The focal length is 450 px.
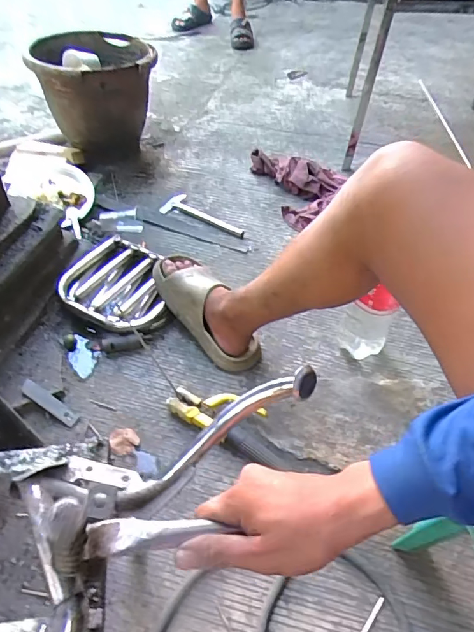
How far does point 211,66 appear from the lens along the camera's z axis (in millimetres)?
2028

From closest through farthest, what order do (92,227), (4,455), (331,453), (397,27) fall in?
(4,455), (331,453), (92,227), (397,27)

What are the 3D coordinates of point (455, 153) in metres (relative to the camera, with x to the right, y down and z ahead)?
(0.722, -0.537, 1.492)

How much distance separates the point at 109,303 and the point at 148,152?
2.380ft

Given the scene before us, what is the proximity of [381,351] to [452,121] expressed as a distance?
1206 mm

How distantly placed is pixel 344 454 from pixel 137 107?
106.4 cm

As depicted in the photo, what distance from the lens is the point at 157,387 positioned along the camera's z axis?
854mm

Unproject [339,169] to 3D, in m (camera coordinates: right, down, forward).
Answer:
(0.317, -0.453, 1.402)

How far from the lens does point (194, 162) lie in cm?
143.4

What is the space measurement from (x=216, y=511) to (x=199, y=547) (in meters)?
0.03

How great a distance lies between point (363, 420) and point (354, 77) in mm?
1721

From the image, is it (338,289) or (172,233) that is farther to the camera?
(172,233)

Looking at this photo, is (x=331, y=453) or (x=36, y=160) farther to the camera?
(x=36, y=160)

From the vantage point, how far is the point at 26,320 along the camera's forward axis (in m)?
0.90

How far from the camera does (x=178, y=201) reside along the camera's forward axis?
1.26 meters

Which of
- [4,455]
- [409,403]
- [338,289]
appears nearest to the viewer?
[4,455]

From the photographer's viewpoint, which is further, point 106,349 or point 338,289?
point 106,349

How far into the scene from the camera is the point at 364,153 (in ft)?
4.92

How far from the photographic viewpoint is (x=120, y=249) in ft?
3.52

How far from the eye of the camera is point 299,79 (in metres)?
1.93

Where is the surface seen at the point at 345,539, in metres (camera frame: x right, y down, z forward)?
(0.080, 0.164, 0.333)

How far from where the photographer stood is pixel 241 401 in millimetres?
437

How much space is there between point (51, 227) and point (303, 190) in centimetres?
68.8
